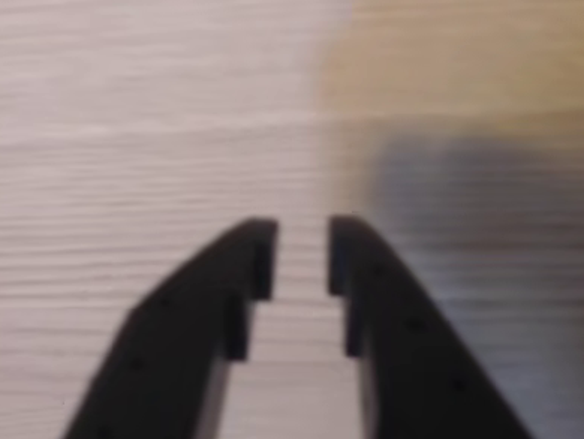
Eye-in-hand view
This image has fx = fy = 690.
Say the depth of the point at (48, 310). Reply in plain English. -> Roughly 16.4 cm.
What's the distance between the point at (12, 153) and the point at (90, 267)? Reply in plain English. -> About 3.3 cm, straight-line.
What's the length of the vector from the point at (3, 333) to the point at (86, 262)? Reply in plain English. -> Best guess: 3.5 cm.
What's the distance to the point at (12, 153) from the camera position? Reply in plain English. -> It's roughly 14.9 cm from the lens.
Distance of the point at (86, 262) from the lens? Reply in plain English. -> It's about 15.8 cm away.
What is the distance between the point at (48, 310) and the point at (54, 369), measured point to point? Reply in plain English. -> The distance is about 1.9 cm.
